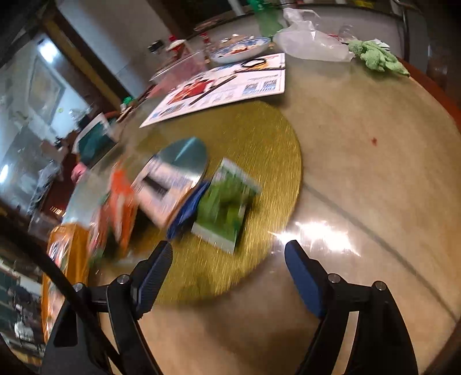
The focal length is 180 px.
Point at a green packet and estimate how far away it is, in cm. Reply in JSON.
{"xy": [223, 206], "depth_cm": 13.2}
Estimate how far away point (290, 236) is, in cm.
14.4
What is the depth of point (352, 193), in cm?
13.4
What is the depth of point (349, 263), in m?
0.110
